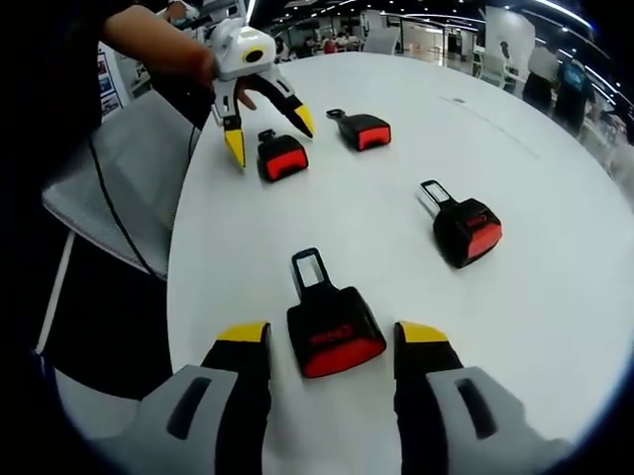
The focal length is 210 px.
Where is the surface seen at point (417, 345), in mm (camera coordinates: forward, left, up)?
(75, -40, -49)

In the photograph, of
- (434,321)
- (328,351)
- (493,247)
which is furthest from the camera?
(493,247)

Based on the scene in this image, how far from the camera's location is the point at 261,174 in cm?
25.8

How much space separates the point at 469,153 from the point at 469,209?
0.159 m

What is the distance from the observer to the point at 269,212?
0.695 feet

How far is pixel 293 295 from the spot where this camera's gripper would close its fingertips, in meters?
0.041

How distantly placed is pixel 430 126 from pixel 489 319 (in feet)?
1.015

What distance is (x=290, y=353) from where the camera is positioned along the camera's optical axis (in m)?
0.126

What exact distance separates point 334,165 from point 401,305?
6.96 inches

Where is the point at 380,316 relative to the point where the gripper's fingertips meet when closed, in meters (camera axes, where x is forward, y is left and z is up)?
(0.008, -0.035, 0.004)

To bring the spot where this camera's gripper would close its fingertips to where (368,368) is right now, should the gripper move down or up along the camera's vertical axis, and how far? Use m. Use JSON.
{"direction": "down", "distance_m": 0.025}

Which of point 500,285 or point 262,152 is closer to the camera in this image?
point 500,285

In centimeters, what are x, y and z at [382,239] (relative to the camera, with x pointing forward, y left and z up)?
(17.1, -4.9, -0.6)

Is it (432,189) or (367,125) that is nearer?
(432,189)

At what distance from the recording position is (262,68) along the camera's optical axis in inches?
7.82

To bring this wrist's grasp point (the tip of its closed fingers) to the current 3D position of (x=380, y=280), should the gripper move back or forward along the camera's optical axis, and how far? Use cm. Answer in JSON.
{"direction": "forward", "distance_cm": 2.4}

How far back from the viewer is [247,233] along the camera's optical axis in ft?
0.653

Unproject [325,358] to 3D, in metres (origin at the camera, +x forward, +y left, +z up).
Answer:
(0.092, -0.001, -0.063)

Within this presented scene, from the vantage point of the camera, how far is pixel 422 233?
16.9 centimetres

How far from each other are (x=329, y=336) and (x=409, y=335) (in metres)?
0.040

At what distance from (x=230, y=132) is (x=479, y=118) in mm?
489

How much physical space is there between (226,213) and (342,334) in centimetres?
19.1

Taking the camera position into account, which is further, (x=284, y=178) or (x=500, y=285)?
(x=284, y=178)

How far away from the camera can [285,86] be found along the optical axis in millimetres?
229

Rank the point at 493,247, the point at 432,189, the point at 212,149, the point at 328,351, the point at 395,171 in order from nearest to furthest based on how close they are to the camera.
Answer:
the point at 328,351 < the point at 493,247 < the point at 432,189 < the point at 395,171 < the point at 212,149

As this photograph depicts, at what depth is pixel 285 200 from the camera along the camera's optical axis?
0.718ft

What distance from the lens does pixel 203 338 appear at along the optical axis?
0.137 m
